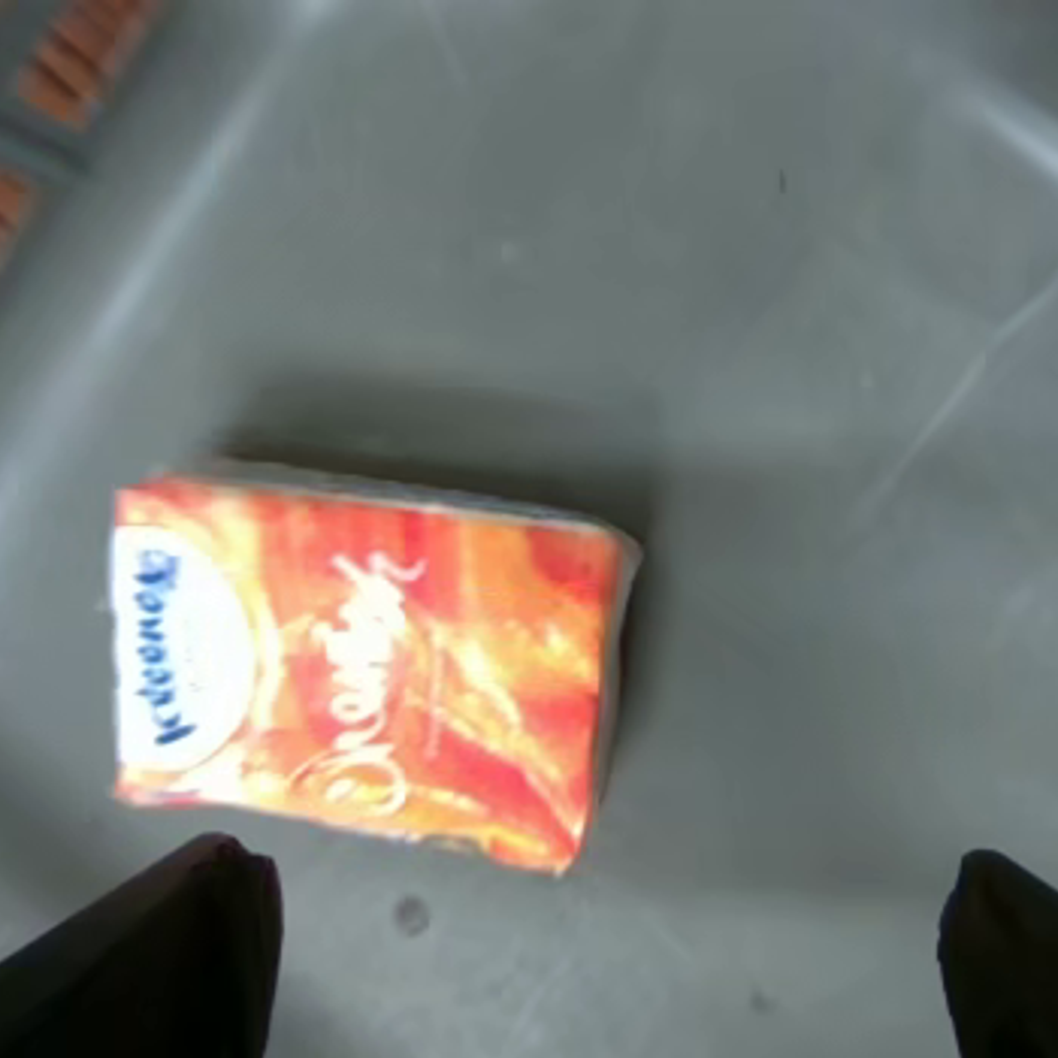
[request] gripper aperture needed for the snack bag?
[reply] Approx. 5.1 cm.
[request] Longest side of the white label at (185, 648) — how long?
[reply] Approx. 3.5 cm.
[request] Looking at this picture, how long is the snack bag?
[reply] Approx. 7.4 cm.
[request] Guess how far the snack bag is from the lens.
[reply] Approx. 14.1 cm.
